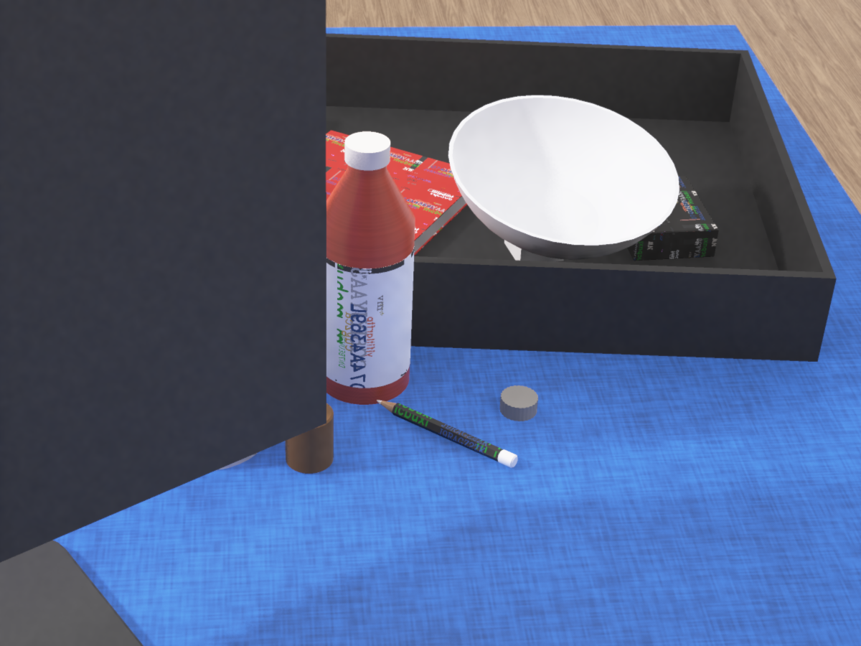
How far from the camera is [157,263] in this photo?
786 millimetres

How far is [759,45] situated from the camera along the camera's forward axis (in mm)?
3604

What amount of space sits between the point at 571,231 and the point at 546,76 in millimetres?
284

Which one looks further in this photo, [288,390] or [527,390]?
[527,390]

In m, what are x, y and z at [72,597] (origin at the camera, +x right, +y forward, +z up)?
(-0.212, 0.894, -0.163)

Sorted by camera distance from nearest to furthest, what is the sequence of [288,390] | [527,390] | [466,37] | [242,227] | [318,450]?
[242,227]
[288,390]
[318,450]
[527,390]
[466,37]

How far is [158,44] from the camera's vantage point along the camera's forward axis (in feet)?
2.372

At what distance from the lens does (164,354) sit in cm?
82.0

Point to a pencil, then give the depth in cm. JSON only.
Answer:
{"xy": [451, 433], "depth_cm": 103.9}

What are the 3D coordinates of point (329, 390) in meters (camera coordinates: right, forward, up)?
(-0.072, 1.080, -0.048)

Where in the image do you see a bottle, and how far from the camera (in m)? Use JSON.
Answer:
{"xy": [368, 277], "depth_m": 1.014}

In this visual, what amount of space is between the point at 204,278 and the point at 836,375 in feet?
1.750

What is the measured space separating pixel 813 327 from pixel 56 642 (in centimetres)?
59.1

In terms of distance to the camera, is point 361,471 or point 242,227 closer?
point 242,227

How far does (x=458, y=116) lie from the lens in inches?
57.06

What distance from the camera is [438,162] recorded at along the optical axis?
133.8cm

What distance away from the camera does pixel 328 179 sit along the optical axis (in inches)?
51.39

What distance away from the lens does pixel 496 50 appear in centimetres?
142.2

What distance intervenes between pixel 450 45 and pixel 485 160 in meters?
0.235
